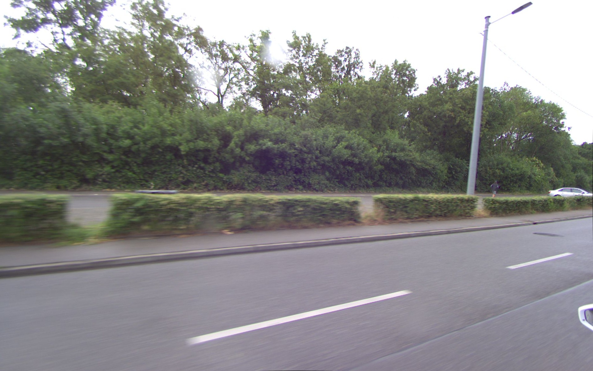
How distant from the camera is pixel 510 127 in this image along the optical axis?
53.6m

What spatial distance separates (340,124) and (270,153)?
530 inches

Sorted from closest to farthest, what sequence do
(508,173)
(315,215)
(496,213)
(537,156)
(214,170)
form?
1. (315,215)
2. (496,213)
3. (214,170)
4. (508,173)
5. (537,156)

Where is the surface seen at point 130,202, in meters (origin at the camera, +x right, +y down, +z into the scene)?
(-3.73, 0.32, 6.76)

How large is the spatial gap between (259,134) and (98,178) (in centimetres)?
1208

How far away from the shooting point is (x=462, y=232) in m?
9.98

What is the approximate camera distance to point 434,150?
39.8 m

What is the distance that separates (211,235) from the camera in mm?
7472

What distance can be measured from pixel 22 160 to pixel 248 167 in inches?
572

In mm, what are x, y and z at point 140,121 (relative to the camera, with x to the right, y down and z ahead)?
(-11312, -4515, 21692)

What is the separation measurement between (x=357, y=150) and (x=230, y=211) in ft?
83.4

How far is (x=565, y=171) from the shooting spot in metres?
79.9

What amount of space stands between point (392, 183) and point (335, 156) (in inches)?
512

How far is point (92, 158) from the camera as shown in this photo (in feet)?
68.3

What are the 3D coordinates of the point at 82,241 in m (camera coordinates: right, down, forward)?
(-4.34, 1.04, 6.11)

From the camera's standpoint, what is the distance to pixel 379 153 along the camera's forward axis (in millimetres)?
33652

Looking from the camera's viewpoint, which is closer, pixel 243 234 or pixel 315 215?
pixel 243 234

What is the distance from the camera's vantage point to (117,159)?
21.1 metres

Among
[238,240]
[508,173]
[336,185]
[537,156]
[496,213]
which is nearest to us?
[238,240]

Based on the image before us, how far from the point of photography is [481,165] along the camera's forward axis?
5072 centimetres

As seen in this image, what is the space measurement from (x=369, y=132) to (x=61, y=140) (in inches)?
1220

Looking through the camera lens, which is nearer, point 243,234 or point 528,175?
point 243,234

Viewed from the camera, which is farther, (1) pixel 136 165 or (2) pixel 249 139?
(2) pixel 249 139
